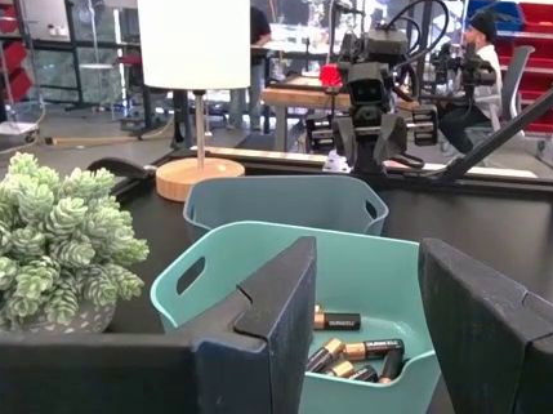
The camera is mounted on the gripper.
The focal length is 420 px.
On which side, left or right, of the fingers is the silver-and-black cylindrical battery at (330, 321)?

Left

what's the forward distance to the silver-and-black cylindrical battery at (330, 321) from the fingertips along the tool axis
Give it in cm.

Roughly 22.8 cm

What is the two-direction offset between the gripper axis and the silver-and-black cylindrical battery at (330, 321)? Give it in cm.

Left: 1.3 cm, then down: 19.6 cm

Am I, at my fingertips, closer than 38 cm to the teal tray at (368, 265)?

Yes

